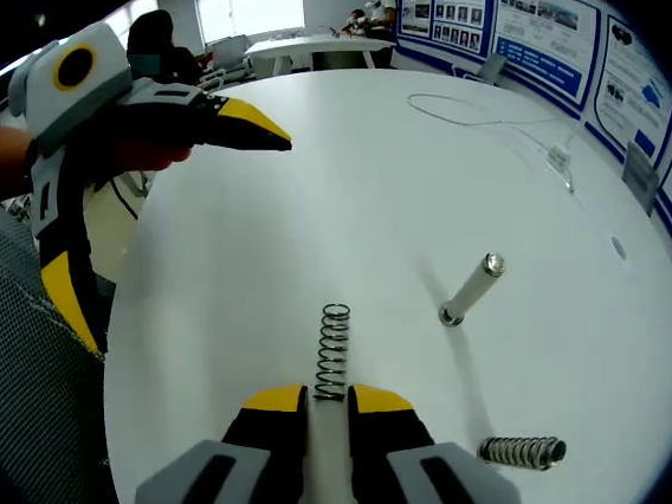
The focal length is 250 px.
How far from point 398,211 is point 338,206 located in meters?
0.048

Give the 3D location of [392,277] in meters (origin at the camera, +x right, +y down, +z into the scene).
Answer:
(0.037, 0.016, 0.160)

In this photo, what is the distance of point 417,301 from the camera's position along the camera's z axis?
0.489 ft

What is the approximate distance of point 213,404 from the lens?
0.361ft

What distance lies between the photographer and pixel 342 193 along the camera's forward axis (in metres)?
0.211

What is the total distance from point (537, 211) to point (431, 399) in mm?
231

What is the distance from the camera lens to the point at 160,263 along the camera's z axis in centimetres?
17.1

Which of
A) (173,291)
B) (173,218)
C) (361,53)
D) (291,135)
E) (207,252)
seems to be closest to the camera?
(173,291)

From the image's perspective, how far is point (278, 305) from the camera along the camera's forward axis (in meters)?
0.149

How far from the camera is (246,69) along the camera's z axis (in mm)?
2055

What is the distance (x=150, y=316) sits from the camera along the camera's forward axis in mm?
142

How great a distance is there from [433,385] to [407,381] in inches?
0.62

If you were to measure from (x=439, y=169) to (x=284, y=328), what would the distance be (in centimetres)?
21.4

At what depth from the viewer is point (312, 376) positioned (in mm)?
122

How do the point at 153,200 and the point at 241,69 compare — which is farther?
the point at 241,69

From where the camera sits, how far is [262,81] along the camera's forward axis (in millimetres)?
510

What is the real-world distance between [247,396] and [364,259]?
0.375 ft

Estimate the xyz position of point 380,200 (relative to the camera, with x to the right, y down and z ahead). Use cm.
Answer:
(3.7, -4.3, 20.5)

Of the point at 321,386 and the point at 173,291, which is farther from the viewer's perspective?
the point at 173,291

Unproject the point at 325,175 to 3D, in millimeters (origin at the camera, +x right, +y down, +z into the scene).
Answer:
(-9, -72, 227)

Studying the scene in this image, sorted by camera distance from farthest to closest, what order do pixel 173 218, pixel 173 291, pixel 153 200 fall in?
pixel 153 200 → pixel 173 218 → pixel 173 291

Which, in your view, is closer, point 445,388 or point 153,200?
point 445,388

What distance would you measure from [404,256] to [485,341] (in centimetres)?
8.1
